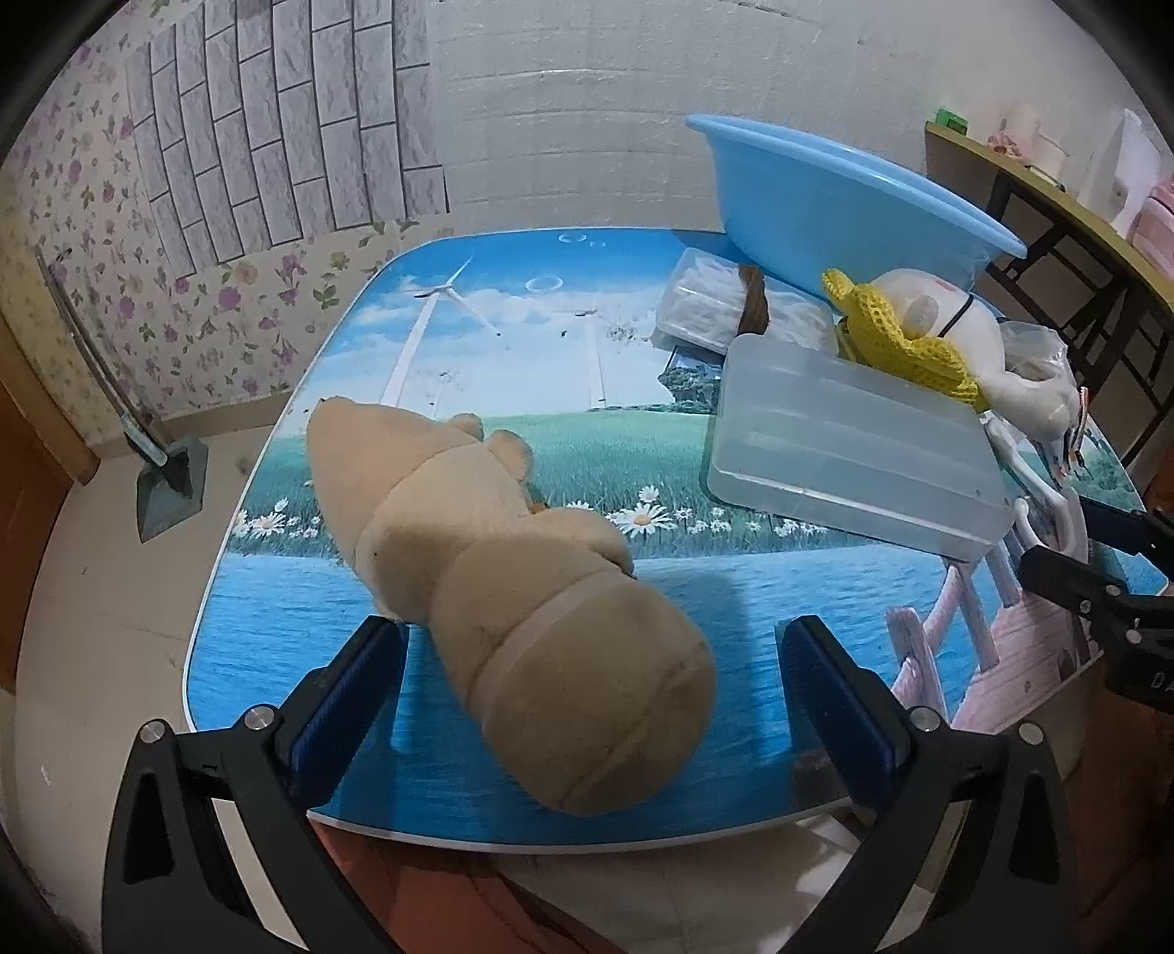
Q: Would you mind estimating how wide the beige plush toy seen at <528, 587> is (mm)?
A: 44 millimetres.
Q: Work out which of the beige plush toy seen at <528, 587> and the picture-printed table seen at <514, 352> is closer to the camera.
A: The beige plush toy.
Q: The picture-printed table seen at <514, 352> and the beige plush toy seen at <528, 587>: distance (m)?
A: 0.140 metres.
